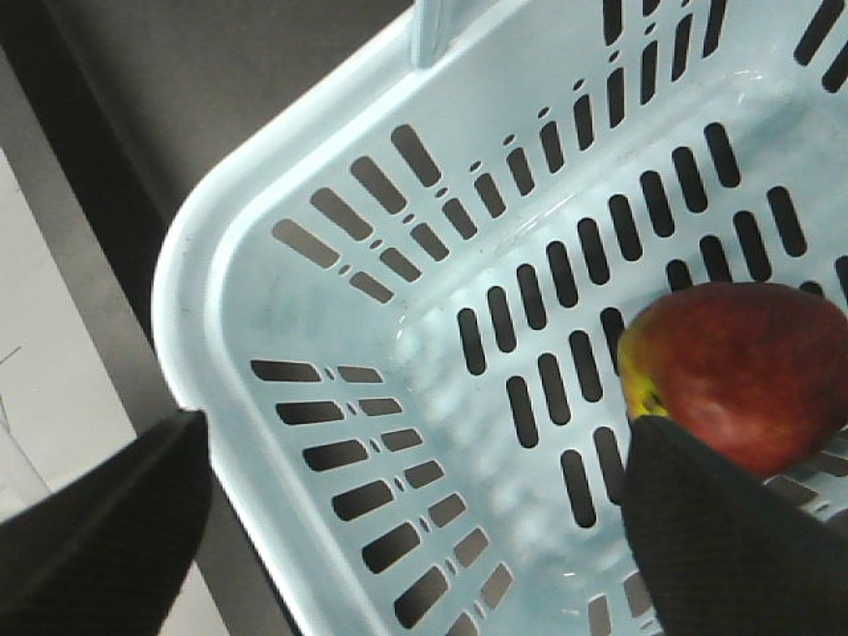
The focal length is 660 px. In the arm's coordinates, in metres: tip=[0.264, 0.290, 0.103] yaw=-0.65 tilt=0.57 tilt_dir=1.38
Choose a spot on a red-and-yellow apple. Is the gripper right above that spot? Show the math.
Red-and-yellow apple: pixel (740, 361)
Going straight down, the gripper lands at: (531, 419)
Offset right in the picture ~ 0.076 m
Offset up in the picture ~ 0.025 m
Picture right, in the arm's axes = (cos(yaw), sin(yaw)) = (cos(-0.65), sin(-0.65)) = (0.796, -0.605)
Picture up, in the arm's axes = (-sin(yaw), cos(yaw)) = (0.605, 0.796)
Move = offset right * picture right + offset up * picture up = 0.076 * (0.796, -0.605) + 0.025 * (0.605, 0.796) = (0.076, -0.026) m
New position = tip + move = (0.264, 0.290) + (0.076, -0.026) = (0.340, 0.264) m
Length of the move = sqrt(0.076**2 + (-0.026)**2) = 0.080 m
Lined up (within 0.02 m)? 0.080 >= 0.02, so no
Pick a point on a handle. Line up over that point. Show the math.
Handle: pixel (440, 20)
Going straight down, the gripper lands at: (531, 419)
Offset right in the picture ~ -0.008 m
Offset up in the picture ~ 0.106 m
Picture right, in the arm's axes = (cos(yaw), sin(yaw)) = (cos(-0.65), sin(-0.65)) = (0.796, -0.605)
Picture up, in the arm's axes = (-sin(yaw), cos(yaw)) = (0.605, 0.796)
Move = offset right * picture right + offset up * picture up = -0.008 * (0.796, -0.605) + 0.106 * (0.605, 0.796) = (0.058, 0.089) m
New position = tip + move = (0.264, 0.290) + (0.058, 0.089) = (0.322, 0.379) m
Length of the move = sqrt(0.058**2 + 0.089**2) = 0.106 m
Lined up to begin with (within 0.02 m)? 0.106 >= 0.02, so no
